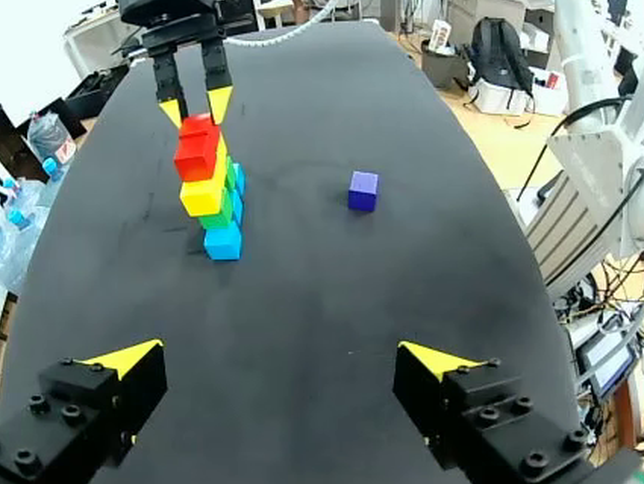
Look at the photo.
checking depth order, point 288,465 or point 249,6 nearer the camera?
Point 288,465.
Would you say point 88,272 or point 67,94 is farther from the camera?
Point 67,94.
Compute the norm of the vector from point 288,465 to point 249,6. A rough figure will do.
105 inches.
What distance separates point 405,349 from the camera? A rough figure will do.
4 inches.
